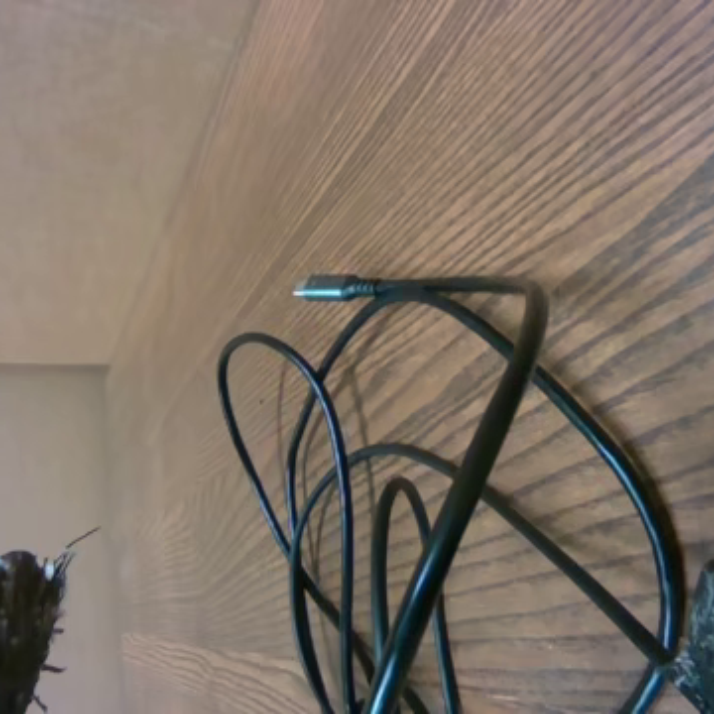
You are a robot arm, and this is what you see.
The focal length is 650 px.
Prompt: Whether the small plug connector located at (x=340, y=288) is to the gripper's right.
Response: No

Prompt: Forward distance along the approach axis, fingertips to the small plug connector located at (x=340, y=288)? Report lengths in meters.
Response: 0.192

